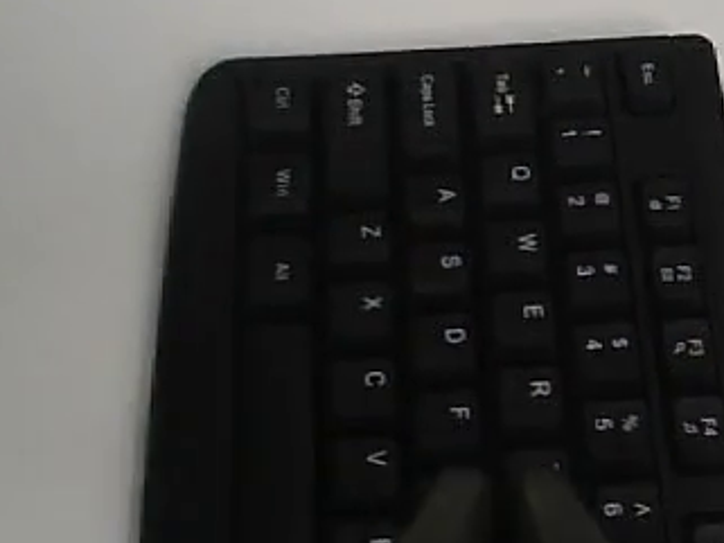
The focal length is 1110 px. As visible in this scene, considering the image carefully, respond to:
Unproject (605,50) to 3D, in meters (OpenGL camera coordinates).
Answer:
(0.064, 0.058, -0.288)

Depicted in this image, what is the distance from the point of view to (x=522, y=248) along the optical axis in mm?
263

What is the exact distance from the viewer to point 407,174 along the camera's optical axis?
0.278 metres

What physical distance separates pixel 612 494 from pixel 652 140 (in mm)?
92

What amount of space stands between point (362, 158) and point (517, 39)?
0.220 feet

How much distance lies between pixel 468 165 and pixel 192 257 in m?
0.071

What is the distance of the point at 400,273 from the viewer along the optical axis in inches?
10.49

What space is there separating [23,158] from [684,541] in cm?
19.5

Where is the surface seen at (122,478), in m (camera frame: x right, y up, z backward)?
(-0.056, -0.049, -0.270)

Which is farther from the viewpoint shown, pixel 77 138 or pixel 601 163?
pixel 77 138

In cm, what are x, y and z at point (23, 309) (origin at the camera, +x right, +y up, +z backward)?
(-8.3, -1.0, -28.9)

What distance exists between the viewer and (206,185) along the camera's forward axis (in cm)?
28.5

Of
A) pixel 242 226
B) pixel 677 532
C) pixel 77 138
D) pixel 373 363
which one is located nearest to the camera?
pixel 677 532

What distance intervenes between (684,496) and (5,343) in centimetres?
16.8

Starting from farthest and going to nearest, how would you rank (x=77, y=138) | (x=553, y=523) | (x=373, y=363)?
1. (x=77, y=138)
2. (x=373, y=363)
3. (x=553, y=523)

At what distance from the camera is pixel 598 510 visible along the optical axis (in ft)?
0.771

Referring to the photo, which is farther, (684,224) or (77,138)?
(77,138)

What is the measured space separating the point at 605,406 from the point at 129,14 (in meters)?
0.175

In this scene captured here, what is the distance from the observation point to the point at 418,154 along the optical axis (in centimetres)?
27.6

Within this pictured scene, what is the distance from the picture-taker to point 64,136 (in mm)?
309

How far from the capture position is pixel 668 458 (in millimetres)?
241

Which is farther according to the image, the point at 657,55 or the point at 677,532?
the point at 657,55

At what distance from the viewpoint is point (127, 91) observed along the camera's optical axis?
1.027 ft
